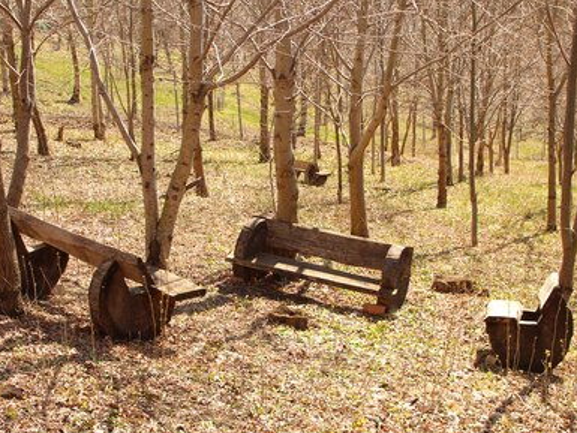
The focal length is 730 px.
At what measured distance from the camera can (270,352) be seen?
6.75m

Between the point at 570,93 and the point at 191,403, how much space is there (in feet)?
17.5

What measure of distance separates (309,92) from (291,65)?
8.54m

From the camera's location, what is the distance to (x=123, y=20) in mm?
20758

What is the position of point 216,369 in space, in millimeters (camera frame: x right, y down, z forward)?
(-603, 1281, 6094)

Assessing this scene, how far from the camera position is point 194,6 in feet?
25.5

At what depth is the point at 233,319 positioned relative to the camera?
25.1 ft

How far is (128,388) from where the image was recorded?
17.7 ft

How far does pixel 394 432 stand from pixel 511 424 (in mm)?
984

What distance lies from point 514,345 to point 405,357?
102 cm

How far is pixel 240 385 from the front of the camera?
5.85m

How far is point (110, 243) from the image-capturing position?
32.5 ft

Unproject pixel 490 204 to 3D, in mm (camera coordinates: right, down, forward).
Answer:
(5725, -333, 21012)

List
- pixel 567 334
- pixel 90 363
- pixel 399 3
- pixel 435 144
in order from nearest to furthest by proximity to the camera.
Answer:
pixel 90 363
pixel 567 334
pixel 399 3
pixel 435 144

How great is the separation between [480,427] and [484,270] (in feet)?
24.3

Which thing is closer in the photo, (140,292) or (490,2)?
(140,292)

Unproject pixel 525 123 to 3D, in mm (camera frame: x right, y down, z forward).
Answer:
(13279, -5200, 41856)

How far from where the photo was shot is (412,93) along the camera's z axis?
28413mm

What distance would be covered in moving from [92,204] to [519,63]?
14.7m

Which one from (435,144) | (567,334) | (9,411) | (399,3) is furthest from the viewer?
(435,144)

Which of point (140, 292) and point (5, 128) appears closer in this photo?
point (140, 292)

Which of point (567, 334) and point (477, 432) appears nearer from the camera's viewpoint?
point (477, 432)

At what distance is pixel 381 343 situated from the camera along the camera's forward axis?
751 centimetres
